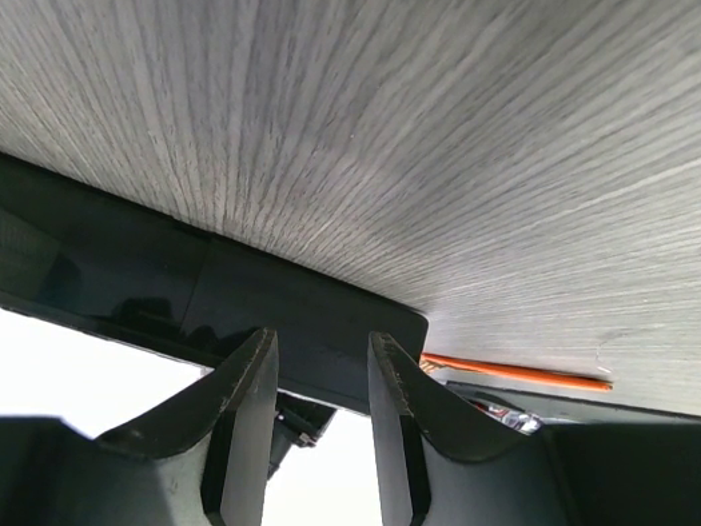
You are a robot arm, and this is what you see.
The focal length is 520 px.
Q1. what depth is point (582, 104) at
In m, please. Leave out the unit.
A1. 0.070

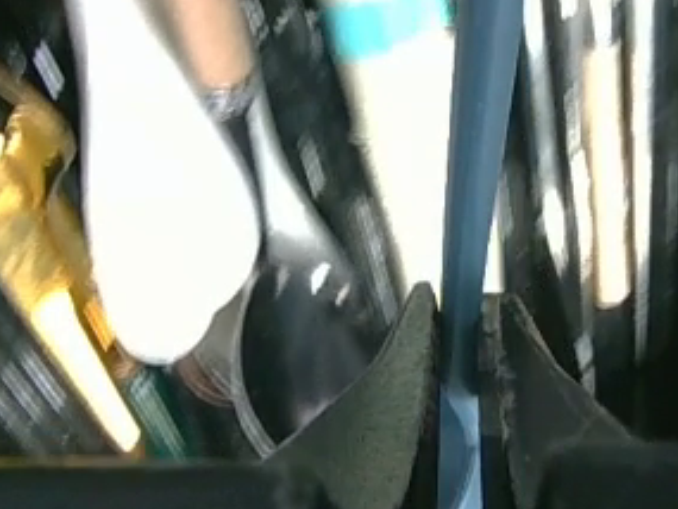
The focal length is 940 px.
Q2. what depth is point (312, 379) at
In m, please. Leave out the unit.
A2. 0.204

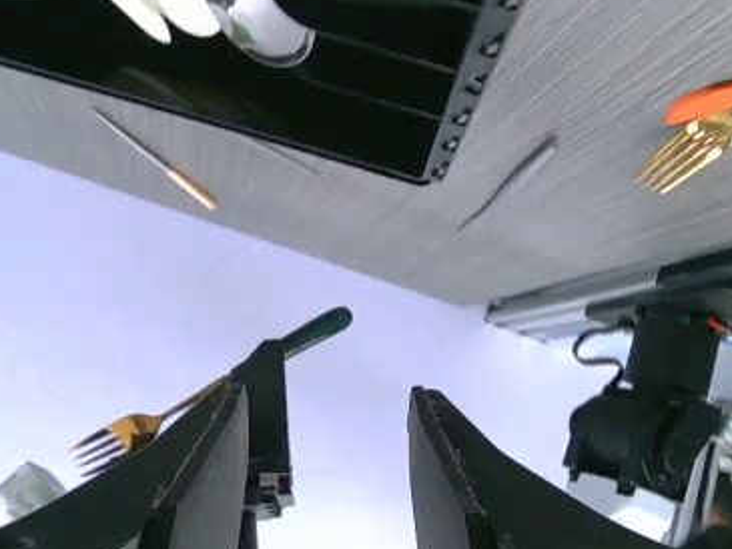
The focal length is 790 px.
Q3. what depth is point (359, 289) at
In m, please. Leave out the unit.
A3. 0.866

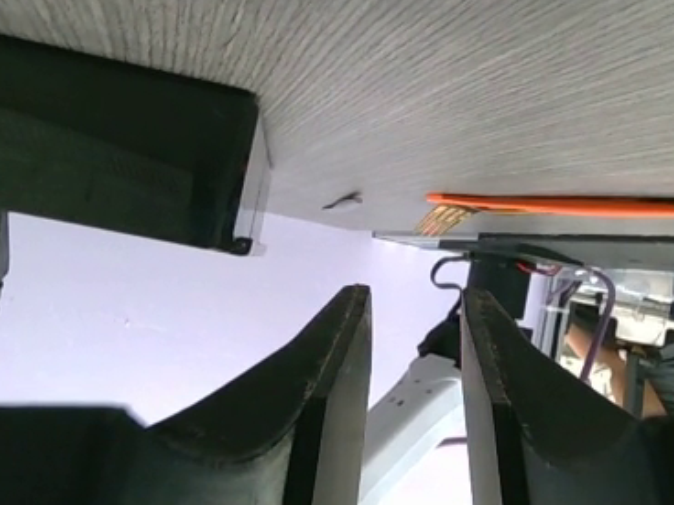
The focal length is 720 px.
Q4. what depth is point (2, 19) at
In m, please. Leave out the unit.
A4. 0.207

